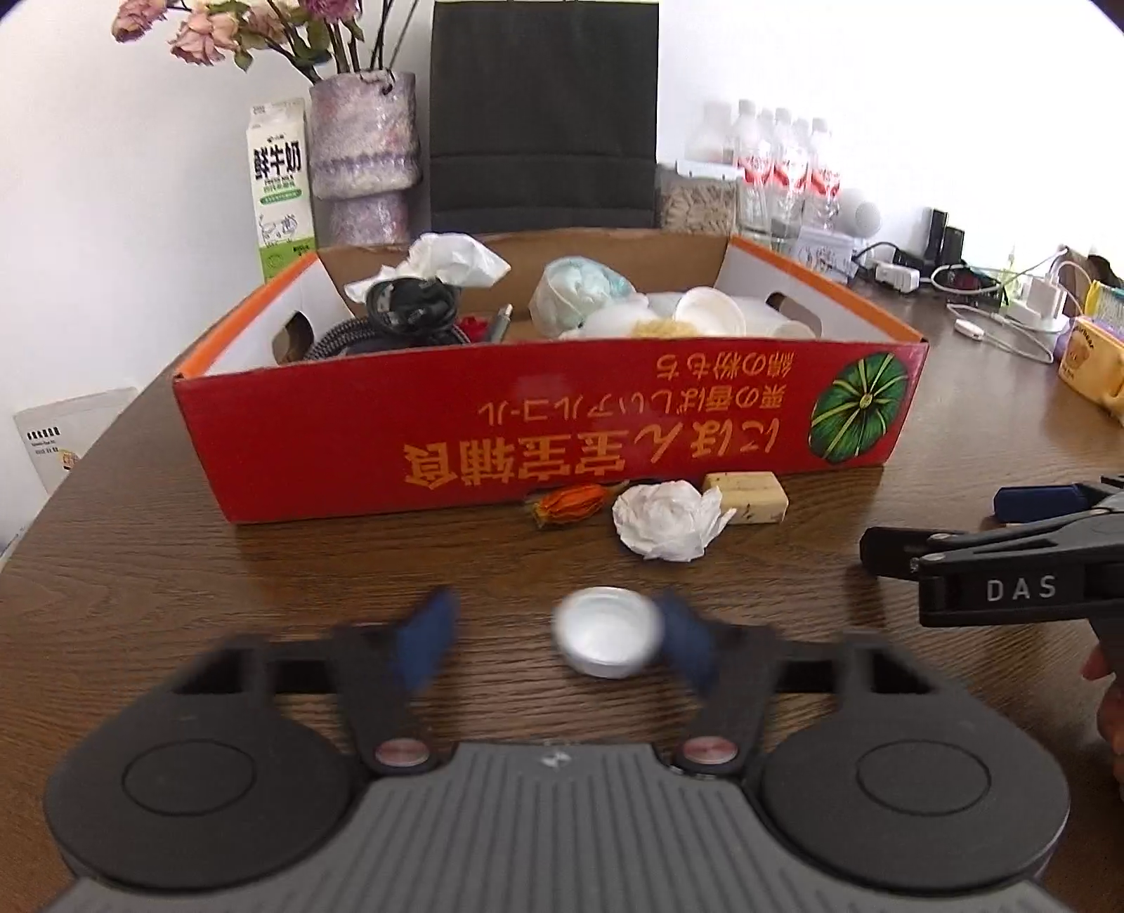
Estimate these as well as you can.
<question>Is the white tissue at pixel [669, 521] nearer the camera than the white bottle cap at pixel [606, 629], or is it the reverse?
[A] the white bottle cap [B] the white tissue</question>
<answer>A</answer>
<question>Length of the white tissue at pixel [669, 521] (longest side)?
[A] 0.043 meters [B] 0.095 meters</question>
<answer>A</answer>
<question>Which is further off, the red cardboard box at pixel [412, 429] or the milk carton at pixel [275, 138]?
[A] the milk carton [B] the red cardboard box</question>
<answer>A</answer>
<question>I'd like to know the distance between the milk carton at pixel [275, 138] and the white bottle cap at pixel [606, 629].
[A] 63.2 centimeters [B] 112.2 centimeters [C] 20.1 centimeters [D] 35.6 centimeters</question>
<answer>A</answer>
